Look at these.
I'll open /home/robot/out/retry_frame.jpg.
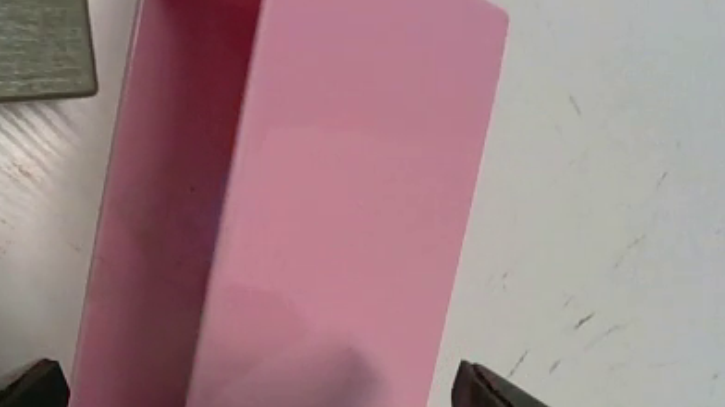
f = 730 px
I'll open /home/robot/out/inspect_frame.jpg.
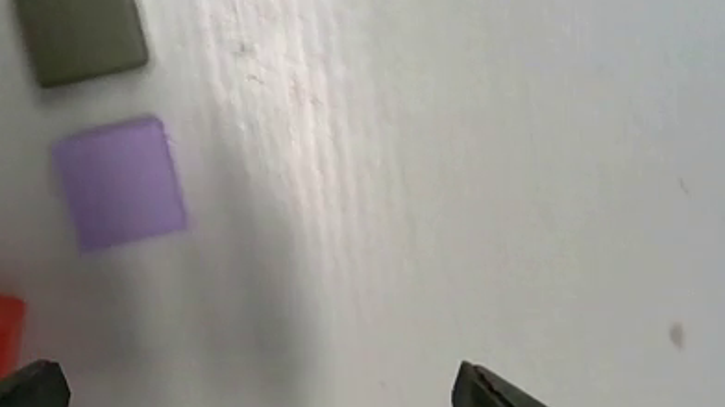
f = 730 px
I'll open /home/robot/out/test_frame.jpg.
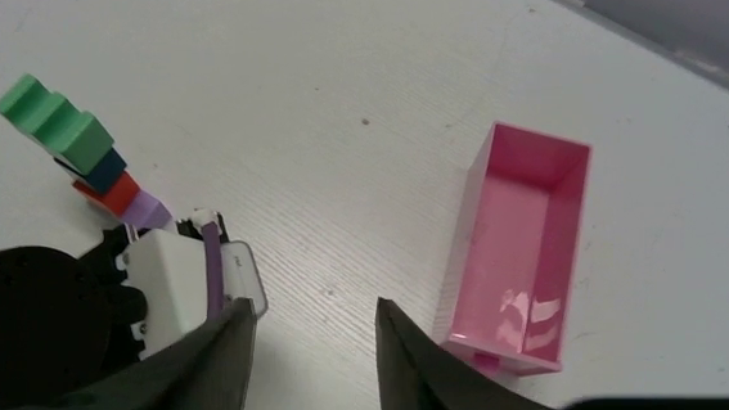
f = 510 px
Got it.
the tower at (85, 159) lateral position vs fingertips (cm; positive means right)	-15.1
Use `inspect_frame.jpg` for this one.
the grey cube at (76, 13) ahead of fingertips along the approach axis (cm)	8.0
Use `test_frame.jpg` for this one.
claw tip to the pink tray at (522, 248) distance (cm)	30.9
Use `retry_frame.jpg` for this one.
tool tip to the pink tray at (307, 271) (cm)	2.7
